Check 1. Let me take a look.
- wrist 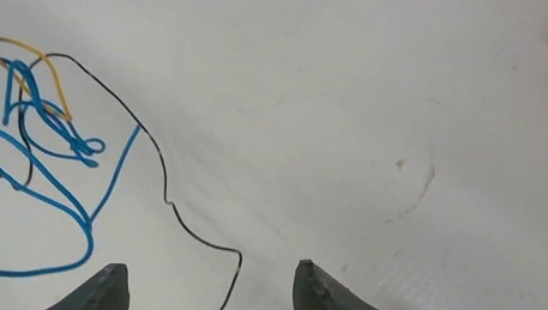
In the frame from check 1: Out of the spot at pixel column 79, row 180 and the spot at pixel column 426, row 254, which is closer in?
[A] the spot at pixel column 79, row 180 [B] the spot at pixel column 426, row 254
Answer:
B
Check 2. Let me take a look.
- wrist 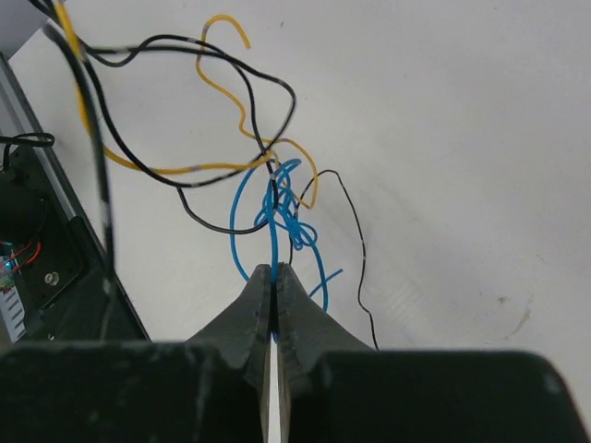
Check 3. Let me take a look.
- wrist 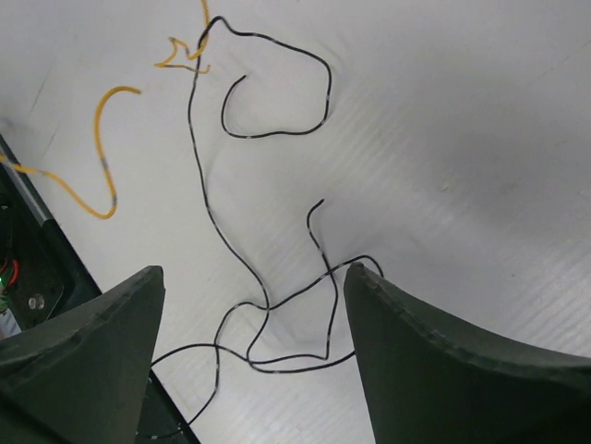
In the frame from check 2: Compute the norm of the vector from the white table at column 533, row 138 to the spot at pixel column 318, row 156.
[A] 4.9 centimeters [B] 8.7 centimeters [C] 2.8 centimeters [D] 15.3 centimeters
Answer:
D
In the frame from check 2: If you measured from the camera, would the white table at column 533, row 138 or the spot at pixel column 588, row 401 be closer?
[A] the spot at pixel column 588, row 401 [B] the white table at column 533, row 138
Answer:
A
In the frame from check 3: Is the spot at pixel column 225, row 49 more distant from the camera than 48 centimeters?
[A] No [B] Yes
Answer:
A
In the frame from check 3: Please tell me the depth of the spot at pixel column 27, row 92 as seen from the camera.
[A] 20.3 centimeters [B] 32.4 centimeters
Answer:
B
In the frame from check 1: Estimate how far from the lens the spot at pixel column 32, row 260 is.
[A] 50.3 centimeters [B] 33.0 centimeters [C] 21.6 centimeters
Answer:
B
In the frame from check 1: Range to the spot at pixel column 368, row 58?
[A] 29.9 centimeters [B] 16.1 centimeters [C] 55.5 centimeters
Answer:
A
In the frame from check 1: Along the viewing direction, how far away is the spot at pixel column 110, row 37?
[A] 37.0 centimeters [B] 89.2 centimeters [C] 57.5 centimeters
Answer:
A
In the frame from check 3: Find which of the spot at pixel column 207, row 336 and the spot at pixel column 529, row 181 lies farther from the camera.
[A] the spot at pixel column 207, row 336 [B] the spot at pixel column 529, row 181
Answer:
A
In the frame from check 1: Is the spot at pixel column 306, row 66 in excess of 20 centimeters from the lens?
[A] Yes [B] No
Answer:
A
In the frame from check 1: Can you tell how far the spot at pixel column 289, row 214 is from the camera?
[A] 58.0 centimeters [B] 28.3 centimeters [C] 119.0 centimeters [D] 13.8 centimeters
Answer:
B
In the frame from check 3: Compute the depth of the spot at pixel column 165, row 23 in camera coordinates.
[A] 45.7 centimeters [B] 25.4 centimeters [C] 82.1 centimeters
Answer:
B
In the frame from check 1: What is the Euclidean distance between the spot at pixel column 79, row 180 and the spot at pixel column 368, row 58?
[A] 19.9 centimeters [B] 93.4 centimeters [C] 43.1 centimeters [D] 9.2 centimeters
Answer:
A
